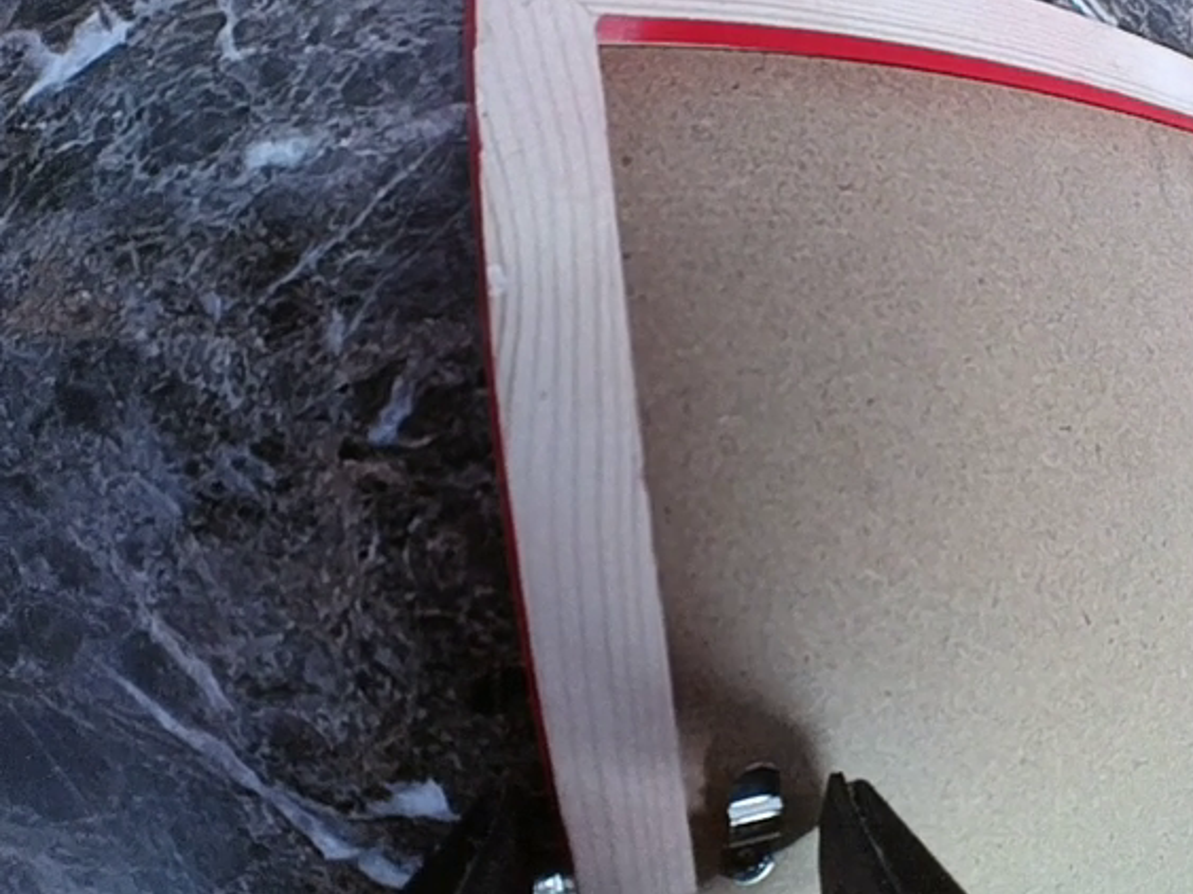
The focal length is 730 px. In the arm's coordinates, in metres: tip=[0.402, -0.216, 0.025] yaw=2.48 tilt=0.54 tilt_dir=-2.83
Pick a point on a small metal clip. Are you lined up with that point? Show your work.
Small metal clip: at (749, 812)
Where the gripper would land: (677, 820)
Gap right in the picture ~ 0.011 m
Gap up in the picture ~ 0.001 m
Picture right, in the arm's axes = (cos(yaw), sin(yaw)) = (cos(2.48), sin(2.48)) = (-0.789, 0.614)
Picture up, in the arm's axes = (-sin(yaw), cos(yaw)) = (-0.614, -0.789)
Move = gap right * picture right + gap up * picture up = 0.011 * (-0.789, 0.614) + 0.001 * (-0.614, -0.789) = (-0.009, 0.006) m
Goal = tip + move = (0.402, -0.216) + (-0.009, 0.006) = (0.393, -0.210) m
Length of the move = sqrt((-0.009)**2 + 0.006**2) = 0.011 m
Lined up (within 0.02 m)? 0.011 < 0.02, so yes
